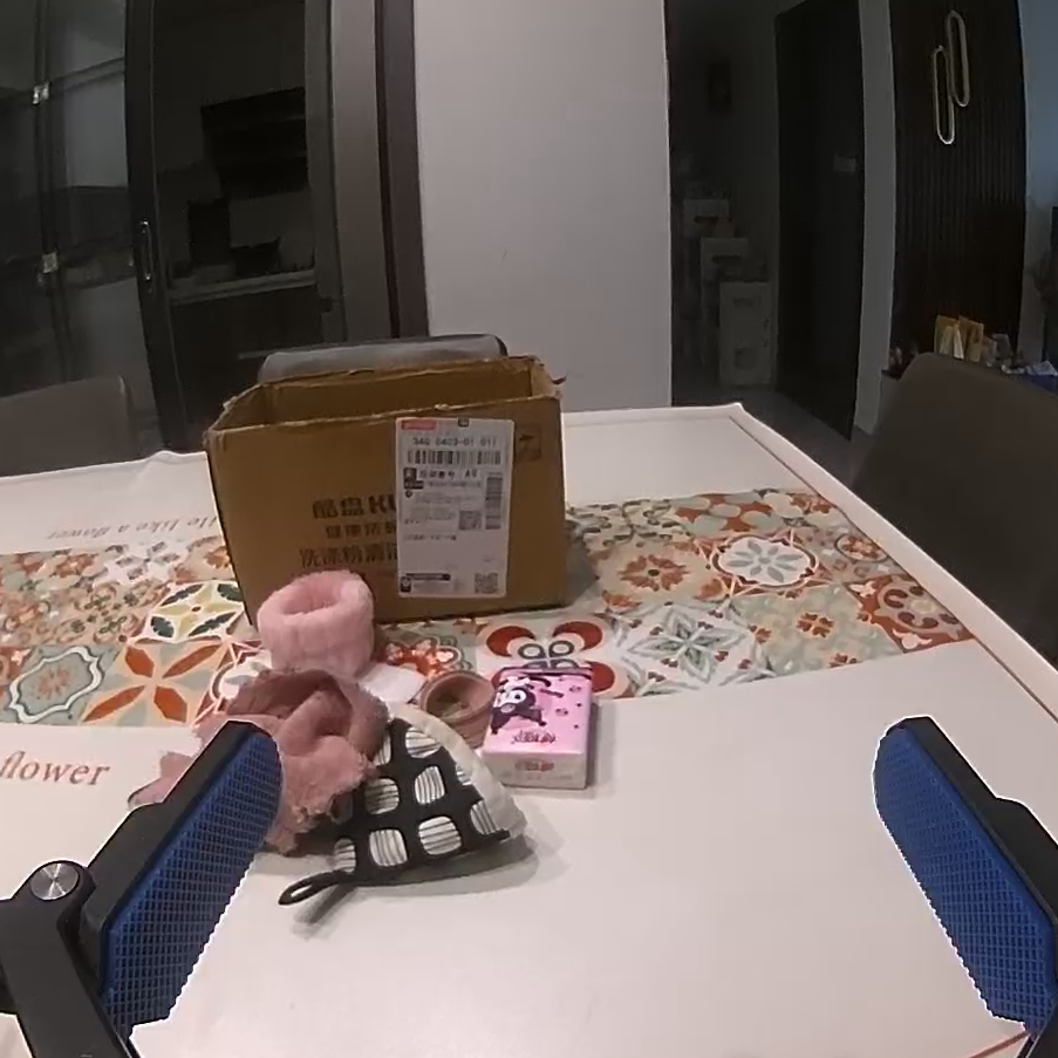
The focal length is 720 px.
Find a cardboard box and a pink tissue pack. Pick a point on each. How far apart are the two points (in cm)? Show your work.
Cardboard box: pixel (425, 480), depth ≈ 44.5 cm
Pink tissue pack: pixel (537, 739), depth ≈ 33.7 cm
Difference across the image ≈ 15.0 cm
Depth difference = 44.5 − 33.7 = 10.8 cm
Distance = √(difference across the image² + depth difference²) = √(15.0² + 10.8²) = 18.5 cm
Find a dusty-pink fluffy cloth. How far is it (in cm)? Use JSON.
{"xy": [328, 723], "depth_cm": 30.8}
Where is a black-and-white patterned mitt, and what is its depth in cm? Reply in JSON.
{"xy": [432, 803], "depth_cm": 28.6}
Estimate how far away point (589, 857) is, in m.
0.301
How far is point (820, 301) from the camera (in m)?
3.196
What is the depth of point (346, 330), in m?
1.823
